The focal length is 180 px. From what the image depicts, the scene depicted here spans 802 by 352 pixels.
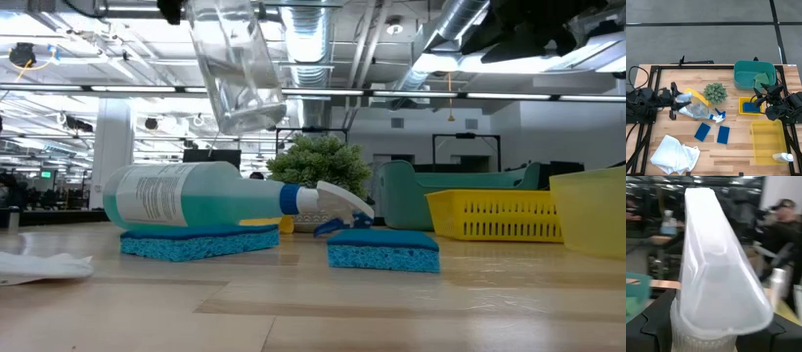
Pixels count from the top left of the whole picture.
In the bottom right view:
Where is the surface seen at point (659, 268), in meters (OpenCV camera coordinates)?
(-0.639, 0.049, 2.052)

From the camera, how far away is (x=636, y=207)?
176.53 inches

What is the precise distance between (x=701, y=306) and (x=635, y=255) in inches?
174.35

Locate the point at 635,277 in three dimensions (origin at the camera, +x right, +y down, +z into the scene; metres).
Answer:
(-0.294, 0.049, 0.647)

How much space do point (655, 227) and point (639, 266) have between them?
5.307 feet

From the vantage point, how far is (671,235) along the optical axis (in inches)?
82.17

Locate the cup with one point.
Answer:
[719,270]

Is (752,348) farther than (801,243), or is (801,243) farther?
(801,243)

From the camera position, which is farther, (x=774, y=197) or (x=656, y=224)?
(x=656, y=224)

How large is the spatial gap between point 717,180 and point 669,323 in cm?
482.4

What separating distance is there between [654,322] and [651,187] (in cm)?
508.3

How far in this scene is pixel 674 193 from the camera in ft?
14.97

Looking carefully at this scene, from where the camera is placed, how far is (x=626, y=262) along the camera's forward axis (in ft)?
11.73

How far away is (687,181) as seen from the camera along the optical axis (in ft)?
14.73

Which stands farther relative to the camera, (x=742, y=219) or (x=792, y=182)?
(x=792, y=182)

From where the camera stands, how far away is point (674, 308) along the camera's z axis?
0.267 feet

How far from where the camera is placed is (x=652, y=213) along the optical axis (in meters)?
4.67

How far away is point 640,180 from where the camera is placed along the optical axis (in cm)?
440.6
